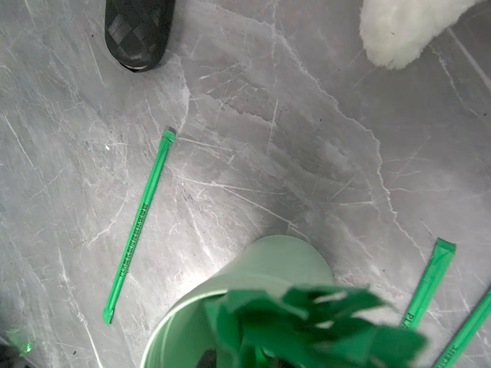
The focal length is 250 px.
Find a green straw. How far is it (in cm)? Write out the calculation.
Pixel: (169, 137)
Opposite edges: (106, 322), (170, 131)
Size in pixels = sqrt((170 - 106)^2 + (322 - 131)^2) = 201 px
True size: about 23.3 cm
Distance from the camera = focal length * true size / size in pixels = 250 * 23.3 / 201 = 29.0 cm
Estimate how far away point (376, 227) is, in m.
0.230
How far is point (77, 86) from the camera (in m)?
0.306
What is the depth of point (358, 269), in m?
0.237
